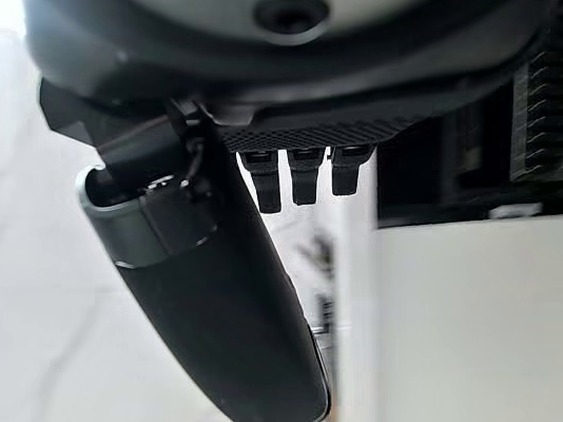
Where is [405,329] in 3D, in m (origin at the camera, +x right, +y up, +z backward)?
(0.171, -0.166, -0.443)

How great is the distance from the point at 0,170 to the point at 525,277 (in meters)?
1.17

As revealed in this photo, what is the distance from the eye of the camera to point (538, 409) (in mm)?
441

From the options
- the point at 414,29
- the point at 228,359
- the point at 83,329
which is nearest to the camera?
the point at 414,29

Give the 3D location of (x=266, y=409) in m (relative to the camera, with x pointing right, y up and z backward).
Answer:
(-0.004, -0.050, -0.076)

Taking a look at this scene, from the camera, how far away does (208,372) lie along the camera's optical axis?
0.07m

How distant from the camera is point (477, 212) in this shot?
0.44 meters

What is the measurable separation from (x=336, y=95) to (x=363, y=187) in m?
0.37

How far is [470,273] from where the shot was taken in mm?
439

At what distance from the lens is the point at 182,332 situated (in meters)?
0.06

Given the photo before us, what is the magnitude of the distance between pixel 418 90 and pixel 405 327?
45.8 cm

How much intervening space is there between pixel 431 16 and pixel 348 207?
14.49 inches

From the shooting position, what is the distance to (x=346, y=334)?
16.01 inches

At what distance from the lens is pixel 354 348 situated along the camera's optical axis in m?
0.41

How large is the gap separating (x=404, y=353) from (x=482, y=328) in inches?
4.29

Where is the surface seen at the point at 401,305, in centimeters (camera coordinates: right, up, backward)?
(16.4, -13.1, -44.2)

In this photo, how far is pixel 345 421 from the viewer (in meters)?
0.41

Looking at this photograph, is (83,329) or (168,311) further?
(83,329)

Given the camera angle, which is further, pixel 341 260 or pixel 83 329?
pixel 83 329

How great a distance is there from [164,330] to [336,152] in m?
0.09

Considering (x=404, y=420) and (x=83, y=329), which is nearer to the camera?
(x=404, y=420)

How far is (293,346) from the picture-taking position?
7.1 centimetres

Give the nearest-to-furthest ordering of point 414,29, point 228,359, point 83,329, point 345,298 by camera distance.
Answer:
point 414,29, point 228,359, point 345,298, point 83,329
